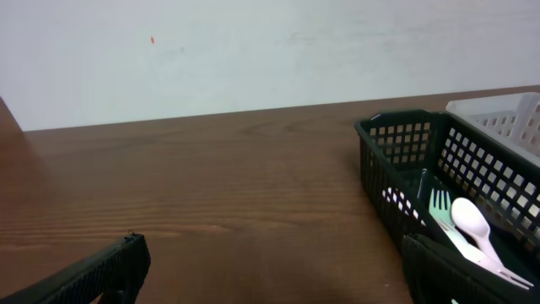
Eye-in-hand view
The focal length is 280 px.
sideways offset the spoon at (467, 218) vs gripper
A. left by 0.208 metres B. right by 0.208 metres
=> B
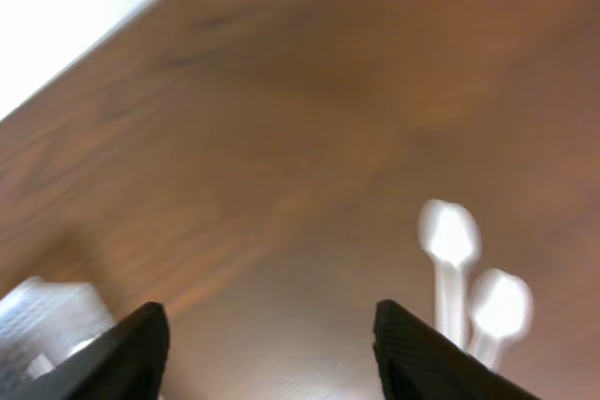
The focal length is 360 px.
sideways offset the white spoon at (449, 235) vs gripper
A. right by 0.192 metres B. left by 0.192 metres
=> A
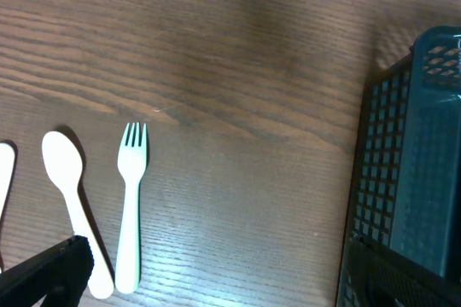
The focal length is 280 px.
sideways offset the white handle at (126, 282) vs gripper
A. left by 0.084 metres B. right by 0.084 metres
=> A
